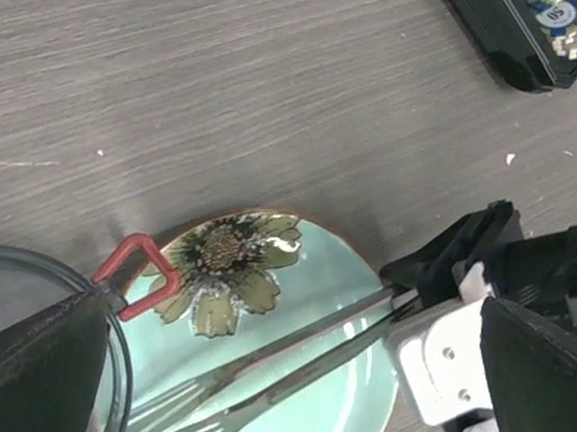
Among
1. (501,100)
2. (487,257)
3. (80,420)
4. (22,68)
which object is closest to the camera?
(80,420)

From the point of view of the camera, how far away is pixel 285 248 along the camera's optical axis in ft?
1.324

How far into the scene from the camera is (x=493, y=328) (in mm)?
139

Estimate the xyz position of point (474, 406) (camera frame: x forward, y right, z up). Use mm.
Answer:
(258, 76, -78)

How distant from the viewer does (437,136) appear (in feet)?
1.521

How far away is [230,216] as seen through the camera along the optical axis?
1.276 ft

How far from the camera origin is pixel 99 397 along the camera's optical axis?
0.351 metres

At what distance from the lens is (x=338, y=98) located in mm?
429

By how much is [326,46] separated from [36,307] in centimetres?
24.2

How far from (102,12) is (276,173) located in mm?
139

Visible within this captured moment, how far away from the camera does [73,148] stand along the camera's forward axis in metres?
0.357

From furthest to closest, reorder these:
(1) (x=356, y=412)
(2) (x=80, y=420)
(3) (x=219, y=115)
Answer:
(1) (x=356, y=412) > (3) (x=219, y=115) > (2) (x=80, y=420)

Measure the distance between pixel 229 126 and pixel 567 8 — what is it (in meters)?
0.252

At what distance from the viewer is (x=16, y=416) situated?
0.104 metres

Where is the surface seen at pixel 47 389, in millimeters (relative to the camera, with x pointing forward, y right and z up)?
(116, -44, -32)

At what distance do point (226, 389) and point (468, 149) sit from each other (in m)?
0.250

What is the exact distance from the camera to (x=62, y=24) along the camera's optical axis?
1.159ft

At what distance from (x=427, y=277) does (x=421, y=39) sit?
208 millimetres

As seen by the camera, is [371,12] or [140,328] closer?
[140,328]

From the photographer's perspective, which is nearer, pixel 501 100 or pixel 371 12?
pixel 371 12

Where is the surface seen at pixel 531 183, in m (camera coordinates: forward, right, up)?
(0.506, 0.195, 0.026)

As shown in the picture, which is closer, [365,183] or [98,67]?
[98,67]

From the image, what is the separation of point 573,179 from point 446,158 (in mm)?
135
